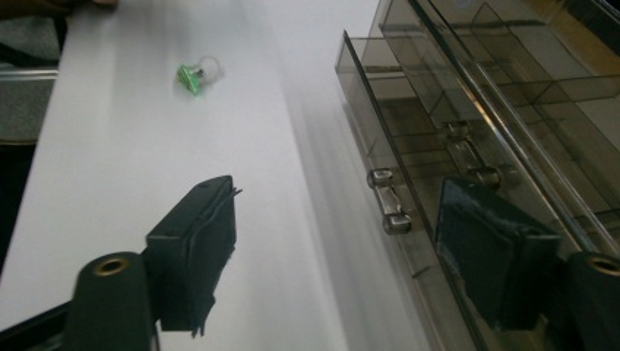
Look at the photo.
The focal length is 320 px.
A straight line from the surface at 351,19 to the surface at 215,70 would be 16.0 centimetres long.
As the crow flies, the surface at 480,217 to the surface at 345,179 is 15.1 centimetres.
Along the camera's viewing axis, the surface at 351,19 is 33.4 centimetres out.
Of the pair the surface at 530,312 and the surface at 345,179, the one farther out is the surface at 345,179.
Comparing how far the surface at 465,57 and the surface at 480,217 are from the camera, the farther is the surface at 465,57.
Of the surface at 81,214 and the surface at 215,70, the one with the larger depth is the surface at 215,70.
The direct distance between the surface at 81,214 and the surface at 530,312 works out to 21.9 centimetres.
